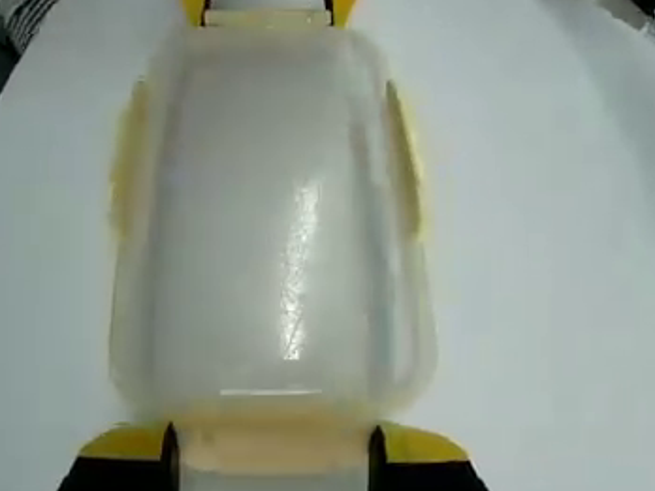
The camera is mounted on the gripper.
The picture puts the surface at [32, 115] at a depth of 0.185 meters.
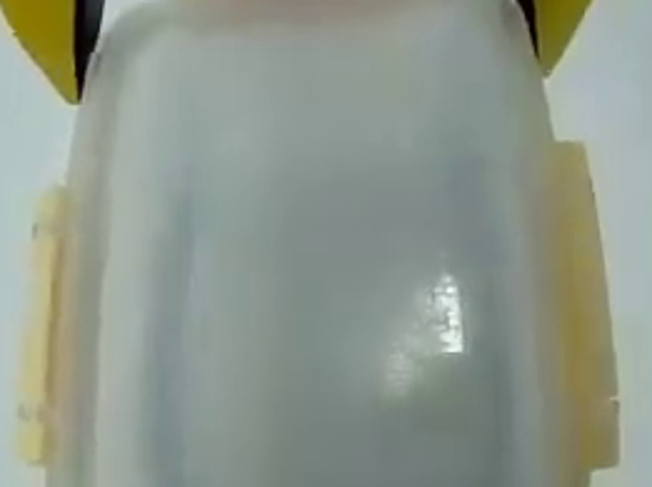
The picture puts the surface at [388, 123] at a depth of 0.129 meters.
